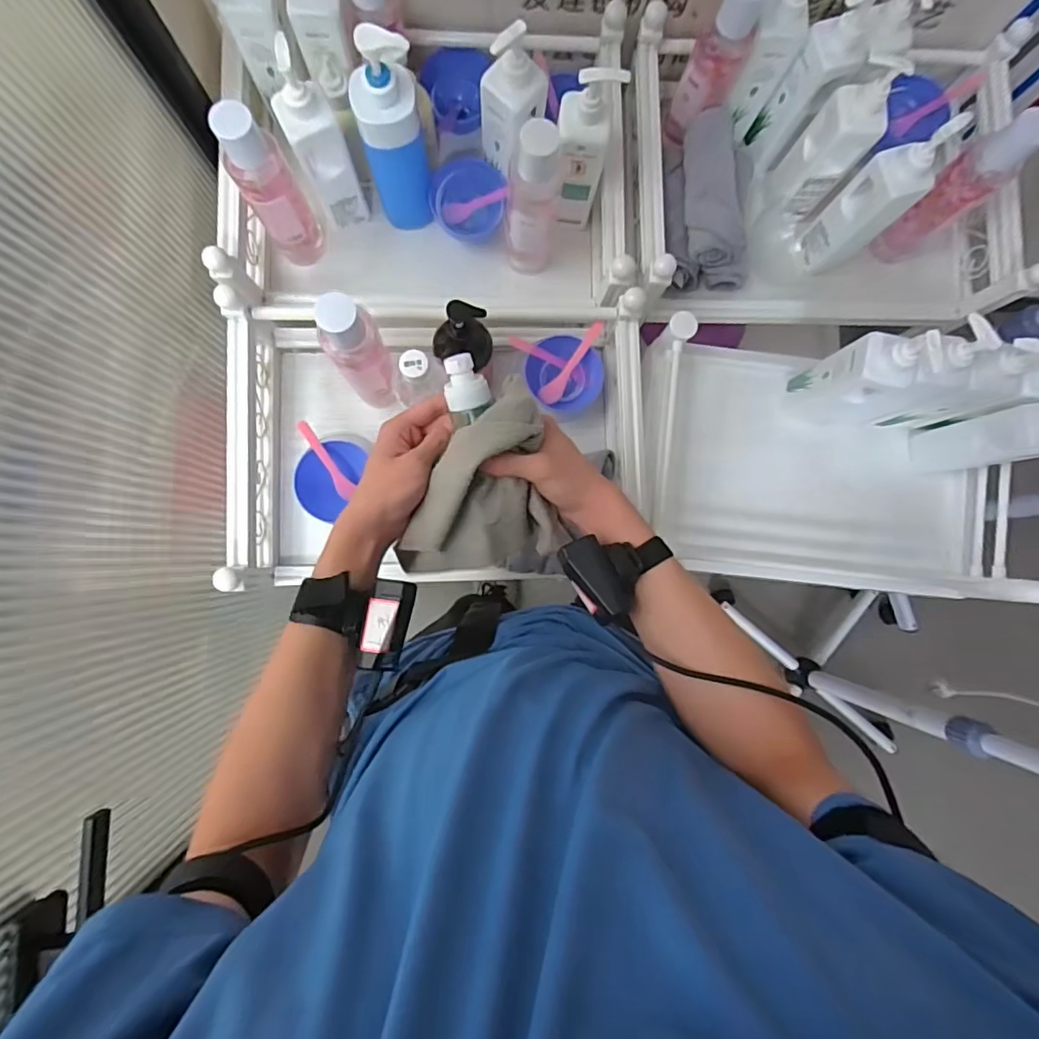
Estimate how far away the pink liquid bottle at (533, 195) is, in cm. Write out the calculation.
Endpoints: (543, 118), (523, 273)
Actual size ≈ 18.9 cm
Size in pixels = √((543 - 523)² + (273 - 118)²) = 156 px
Focal length ≈ 560 px
Depth = focal length · actual size / size in pixels = 560 · 18.9 / 156 = 67.8 cm
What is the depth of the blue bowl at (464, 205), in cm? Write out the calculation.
Endpoints: (468, 155), (468, 243)
Actual size ≈ 11.9 cm
Size in pixels = 243 - 155 = 88 px
Depth = focal length · actual size / size in pixels = 560 · 11.9 / 88 = 75.7 cm
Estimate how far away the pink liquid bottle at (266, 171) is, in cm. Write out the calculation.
Endpoints: (220, 100), (315, 262)
Actual size ≈ 22.1 cm
Size in pixels = √((315 - 220)² + (262 - 100)²) = 188 px
Depth = focal length · actual size / size in pixels = 560 · 22.1 / 188 = 65.8 cm
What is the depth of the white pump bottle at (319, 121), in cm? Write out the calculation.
Endpoints: (274, 36), (366, 221)
Actual size ≈ 23.9 cm
Size in pixels = √((366 - 274)² + (221 - 36)²) = 207 px
Depth = focal length · actual size / size in pixels = 560 · 23.9 / 207 = 64.7 cm
